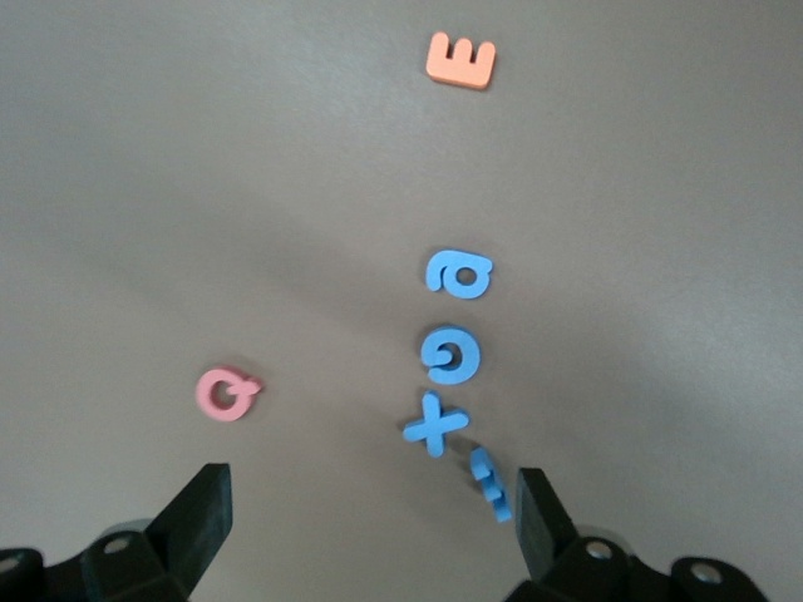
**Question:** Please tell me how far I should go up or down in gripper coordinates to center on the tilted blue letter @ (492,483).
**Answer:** 43 mm down

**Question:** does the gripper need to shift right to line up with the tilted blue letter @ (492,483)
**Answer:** yes

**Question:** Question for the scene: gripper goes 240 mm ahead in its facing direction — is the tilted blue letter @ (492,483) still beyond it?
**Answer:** no

